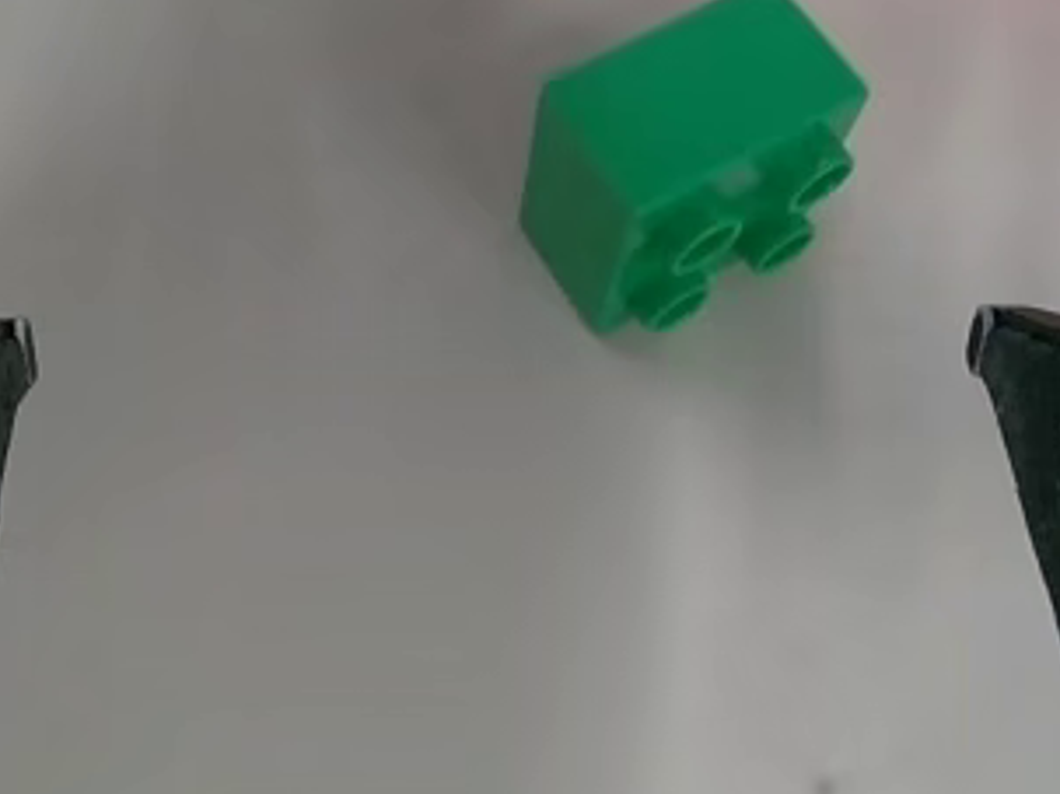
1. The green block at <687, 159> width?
Something like 4.2cm.
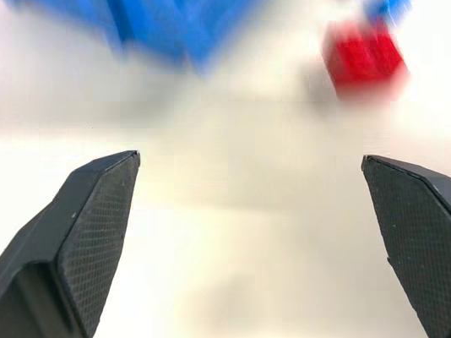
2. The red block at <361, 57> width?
Something like 3.7cm.
